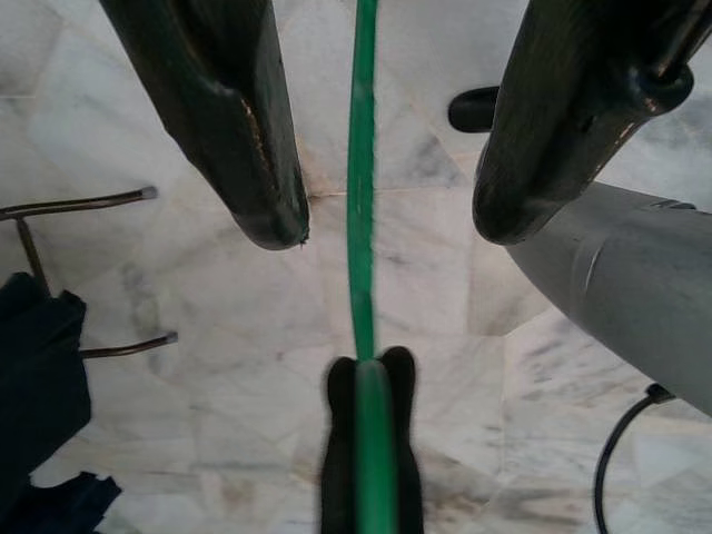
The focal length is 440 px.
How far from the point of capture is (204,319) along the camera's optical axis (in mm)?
1003

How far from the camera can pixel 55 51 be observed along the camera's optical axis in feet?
2.401

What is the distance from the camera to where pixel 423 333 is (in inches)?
38.08

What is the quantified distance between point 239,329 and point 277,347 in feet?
0.312

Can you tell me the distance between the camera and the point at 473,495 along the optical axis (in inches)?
50.92

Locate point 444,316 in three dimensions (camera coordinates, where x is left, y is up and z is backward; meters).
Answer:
(-0.188, -0.093, -0.939)

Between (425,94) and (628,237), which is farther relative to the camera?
(425,94)

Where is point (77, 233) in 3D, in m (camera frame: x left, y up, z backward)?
(0.570, 0.080, -0.914)

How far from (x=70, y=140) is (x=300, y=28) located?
48.7 cm

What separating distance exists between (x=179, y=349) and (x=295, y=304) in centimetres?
33.4

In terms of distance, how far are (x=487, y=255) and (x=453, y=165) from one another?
19.7 cm

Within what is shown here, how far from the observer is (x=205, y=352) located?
3.487ft

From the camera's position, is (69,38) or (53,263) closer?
(69,38)

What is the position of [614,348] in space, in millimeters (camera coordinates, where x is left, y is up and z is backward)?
(-134, -40, -230)

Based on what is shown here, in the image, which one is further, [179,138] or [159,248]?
[159,248]

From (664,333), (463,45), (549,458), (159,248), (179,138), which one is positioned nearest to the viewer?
(179,138)

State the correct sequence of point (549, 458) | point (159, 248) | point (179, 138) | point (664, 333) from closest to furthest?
point (179, 138), point (664, 333), point (159, 248), point (549, 458)

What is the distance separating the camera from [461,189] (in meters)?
0.773

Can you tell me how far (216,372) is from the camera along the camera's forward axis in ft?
3.605

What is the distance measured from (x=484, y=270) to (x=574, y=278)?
0.636m

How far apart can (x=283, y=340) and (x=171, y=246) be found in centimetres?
31.5

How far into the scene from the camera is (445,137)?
0.723 m

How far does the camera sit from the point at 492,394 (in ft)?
3.489
